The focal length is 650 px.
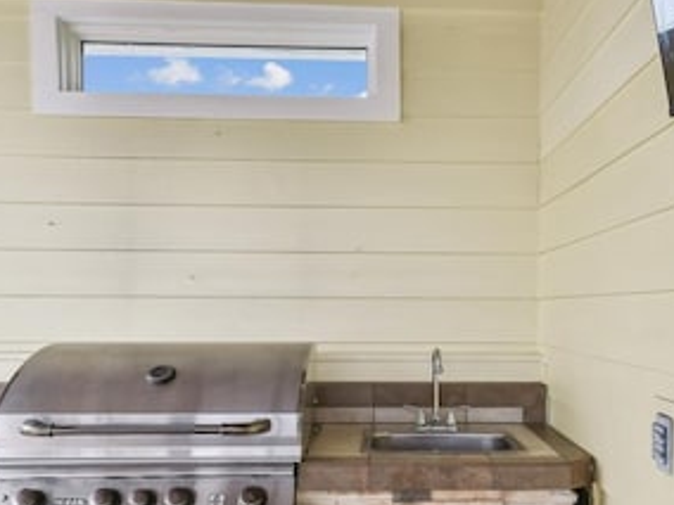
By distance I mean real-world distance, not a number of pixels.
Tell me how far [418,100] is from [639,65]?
102 cm

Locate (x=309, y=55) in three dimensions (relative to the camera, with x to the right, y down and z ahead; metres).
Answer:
(-0.08, -0.71, 2.45)

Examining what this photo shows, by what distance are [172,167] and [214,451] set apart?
1.10m

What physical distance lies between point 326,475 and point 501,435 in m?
0.67

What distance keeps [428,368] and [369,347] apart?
226 millimetres

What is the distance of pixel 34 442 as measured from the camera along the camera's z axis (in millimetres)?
1709

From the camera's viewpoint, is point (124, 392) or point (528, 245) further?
point (528, 245)

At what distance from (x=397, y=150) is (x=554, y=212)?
60 cm

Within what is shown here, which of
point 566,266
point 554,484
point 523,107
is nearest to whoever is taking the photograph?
point 554,484

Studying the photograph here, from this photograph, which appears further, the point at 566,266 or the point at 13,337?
the point at 13,337

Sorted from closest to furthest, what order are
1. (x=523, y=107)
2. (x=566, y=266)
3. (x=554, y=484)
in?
(x=554, y=484)
(x=566, y=266)
(x=523, y=107)

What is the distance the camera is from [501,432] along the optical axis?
2.04 m

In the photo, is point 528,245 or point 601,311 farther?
point 528,245

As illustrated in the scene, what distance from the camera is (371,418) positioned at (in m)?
2.24

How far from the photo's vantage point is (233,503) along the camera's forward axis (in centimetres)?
162

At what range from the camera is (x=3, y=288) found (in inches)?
94.1

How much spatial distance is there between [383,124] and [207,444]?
49.7 inches

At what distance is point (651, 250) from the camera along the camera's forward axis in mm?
1319

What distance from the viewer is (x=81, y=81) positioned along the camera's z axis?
2480 millimetres

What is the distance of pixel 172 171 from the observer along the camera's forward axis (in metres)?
2.37

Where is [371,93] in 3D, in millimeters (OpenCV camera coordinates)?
(137, -556, 2345)

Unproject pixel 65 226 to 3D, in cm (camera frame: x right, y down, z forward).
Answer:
(-93, -8, 239)

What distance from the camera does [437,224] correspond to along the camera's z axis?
2.32 m
